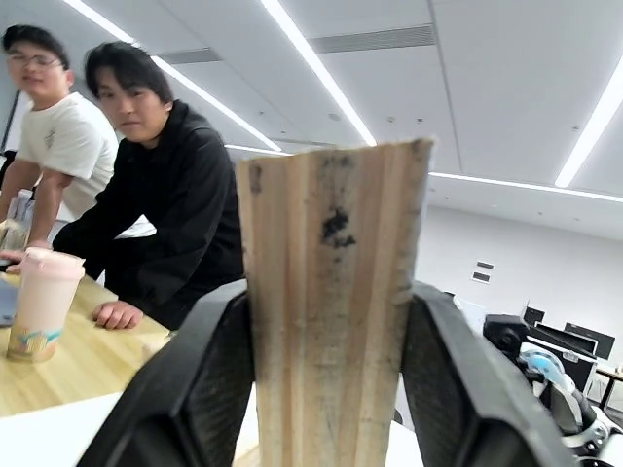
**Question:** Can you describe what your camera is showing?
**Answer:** My dark gripper is holding a striped wooden block upright, with two men at a wooden table on the left and an office with monitors in the background.

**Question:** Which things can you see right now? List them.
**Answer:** wooden block, gripper fingers, two men, cup, table, monitors, ceiling lights

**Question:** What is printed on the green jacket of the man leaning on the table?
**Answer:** His jacket is black, not green.

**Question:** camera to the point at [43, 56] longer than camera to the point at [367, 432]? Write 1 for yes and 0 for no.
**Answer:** 1

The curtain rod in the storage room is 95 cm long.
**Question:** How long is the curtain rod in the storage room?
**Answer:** 95 cm

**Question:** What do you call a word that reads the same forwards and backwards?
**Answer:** A palindrome

